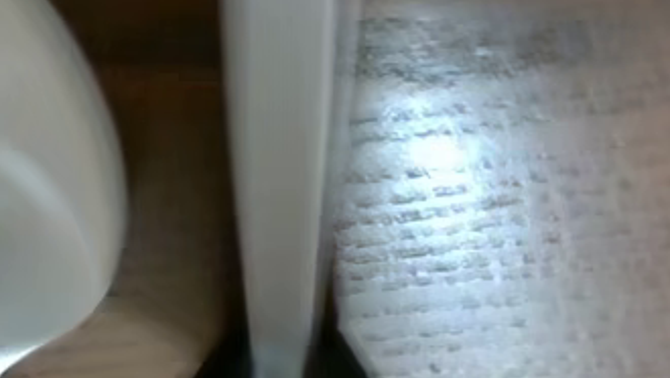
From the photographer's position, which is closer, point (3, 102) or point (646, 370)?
point (3, 102)

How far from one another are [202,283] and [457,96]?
4.1cm

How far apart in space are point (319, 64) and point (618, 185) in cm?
4.1

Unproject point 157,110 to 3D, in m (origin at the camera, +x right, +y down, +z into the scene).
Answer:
(-0.019, -0.008, 0.070)

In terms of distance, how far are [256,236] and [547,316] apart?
4.4 centimetres

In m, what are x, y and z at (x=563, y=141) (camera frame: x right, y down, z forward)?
(0.026, -0.006, 0.078)

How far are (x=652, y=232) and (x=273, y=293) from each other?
0.049m

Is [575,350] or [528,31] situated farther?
[575,350]

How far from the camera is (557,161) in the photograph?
0.261ft

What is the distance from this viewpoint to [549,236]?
87mm

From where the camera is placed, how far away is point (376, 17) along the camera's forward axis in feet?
0.213

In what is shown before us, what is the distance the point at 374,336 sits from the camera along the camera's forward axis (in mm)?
97

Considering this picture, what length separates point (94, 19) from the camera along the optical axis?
0.062 meters

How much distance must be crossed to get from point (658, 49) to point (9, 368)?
0.310 feet

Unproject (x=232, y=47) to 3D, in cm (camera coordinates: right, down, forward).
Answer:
(-1.0, -1.4, 6.5)

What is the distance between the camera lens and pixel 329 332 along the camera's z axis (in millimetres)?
89

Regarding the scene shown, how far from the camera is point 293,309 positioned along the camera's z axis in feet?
0.300

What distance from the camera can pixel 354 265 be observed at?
0.287 ft

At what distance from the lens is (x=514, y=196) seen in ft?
0.270

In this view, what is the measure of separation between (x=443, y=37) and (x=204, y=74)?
25 mm
